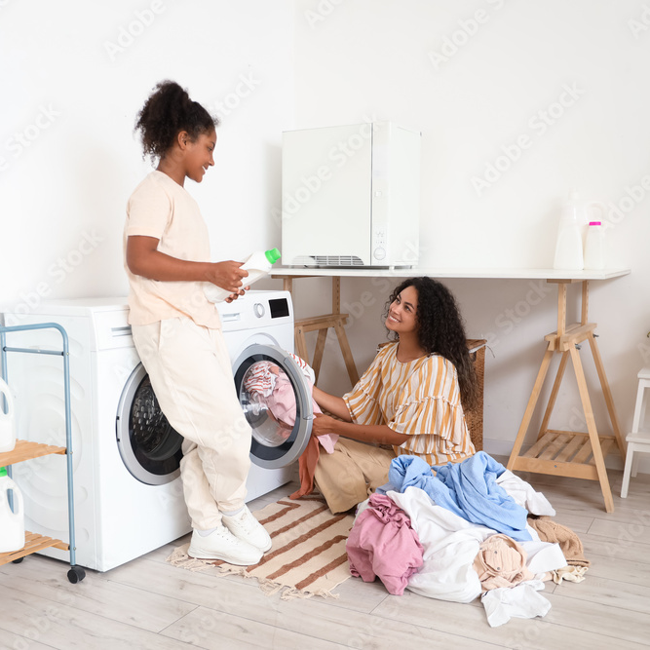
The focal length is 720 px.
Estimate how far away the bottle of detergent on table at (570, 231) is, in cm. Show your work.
Opposite edges: (570, 192), (569, 270)
Physical span ≈ 32.2 cm
Span in pixels = √((570 − 569)² + (270 − 192)²) = 78 px
Depth = focal length × physical span / span in pixels = 720 × 32.2 / 78 = 297.2 cm
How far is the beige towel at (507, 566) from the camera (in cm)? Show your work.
Opposite edges: (492, 535), (513, 587)
Physical span ≈ 15.1 cm
Span in pixels = √((513 − 492)² + (587 − 535)²) = 56 px
Depth = focal length × physical span / span in pixels = 720 × 15.1 / 56 = 194.1 cm
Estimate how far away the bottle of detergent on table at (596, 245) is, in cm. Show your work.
Opposite edges: (595, 221), (594, 270)
Physical span ≈ 20.3 cm
Span in pixels = √((595 − 594)² + (270 − 221)²) = 49 px
Depth = focal length × physical span / span in pixels = 720 × 20.3 / 49 = 298.3 cm
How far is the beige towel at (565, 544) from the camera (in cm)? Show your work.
Opposite edges: (549, 517), (571, 581)
Physical span ≈ 20.5 cm
Span in pixels = √((571 − 549)² + (581 − 517)²) = 68 px
Depth = focal length × physical span / span in pixels = 720 × 20.5 / 68 = 217.1 cm
